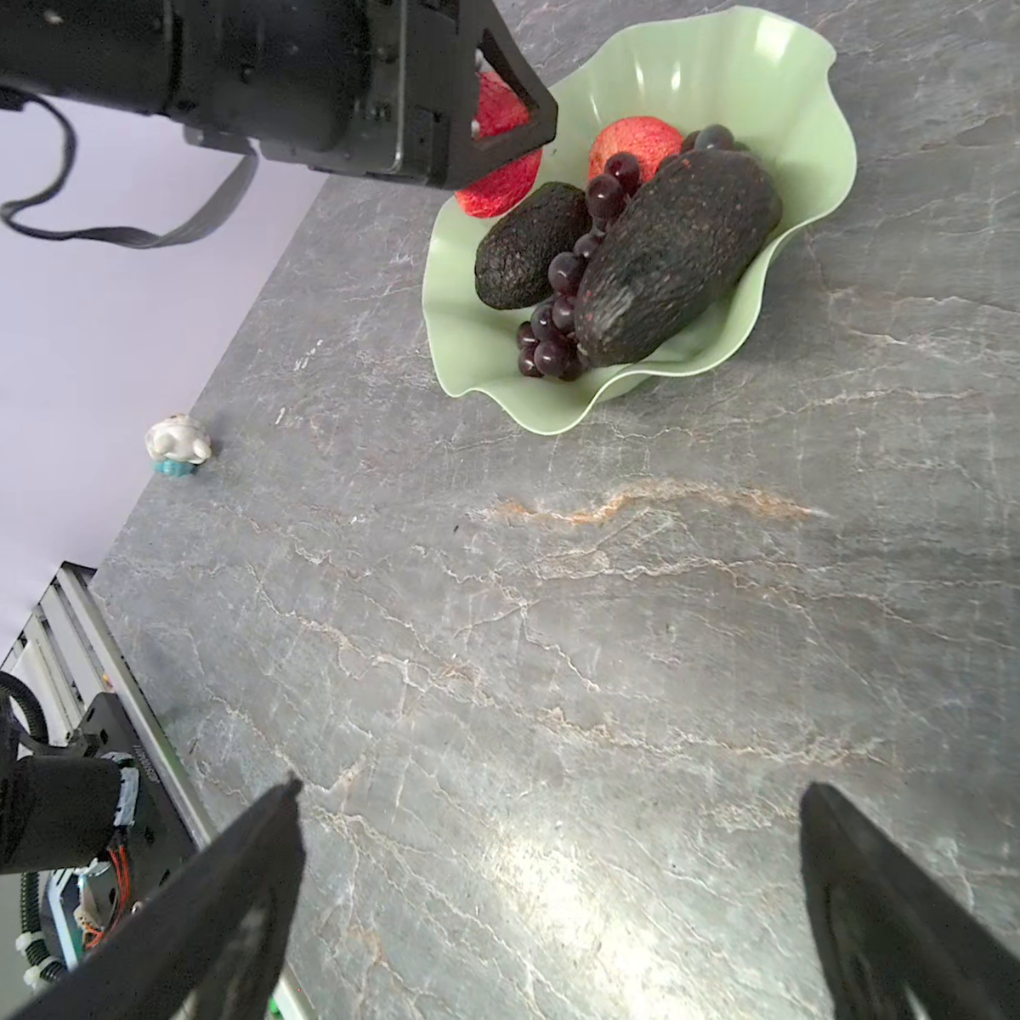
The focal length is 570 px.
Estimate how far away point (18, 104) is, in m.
0.149
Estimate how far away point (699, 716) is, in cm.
23.4
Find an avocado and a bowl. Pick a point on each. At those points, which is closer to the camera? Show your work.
Avocado: pixel (678, 249), depth: about 21.5 cm
Bowl: pixel (735, 69), depth: about 28.5 cm
Depths: 21.5 < 28.5
Closer: avocado
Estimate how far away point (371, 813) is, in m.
0.299
